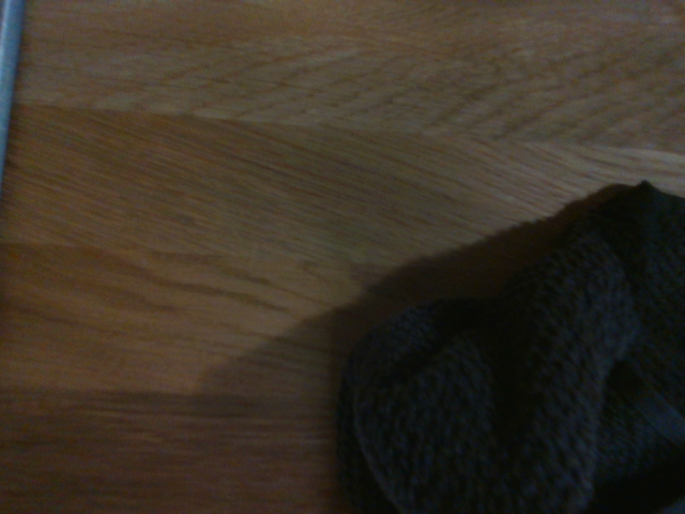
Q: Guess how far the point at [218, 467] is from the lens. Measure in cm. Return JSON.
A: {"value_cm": 22.3}
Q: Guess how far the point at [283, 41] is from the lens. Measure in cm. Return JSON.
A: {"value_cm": 24.1}
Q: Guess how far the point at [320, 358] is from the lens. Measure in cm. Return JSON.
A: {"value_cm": 22.9}
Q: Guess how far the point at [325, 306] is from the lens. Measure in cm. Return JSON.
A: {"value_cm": 23.1}
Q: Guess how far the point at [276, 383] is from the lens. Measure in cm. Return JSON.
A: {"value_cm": 22.7}
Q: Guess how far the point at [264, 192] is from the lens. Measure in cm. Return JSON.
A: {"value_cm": 23.3}
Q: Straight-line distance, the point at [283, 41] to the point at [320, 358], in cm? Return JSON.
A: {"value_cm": 11.7}
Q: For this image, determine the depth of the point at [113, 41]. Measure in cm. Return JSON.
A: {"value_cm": 23.7}
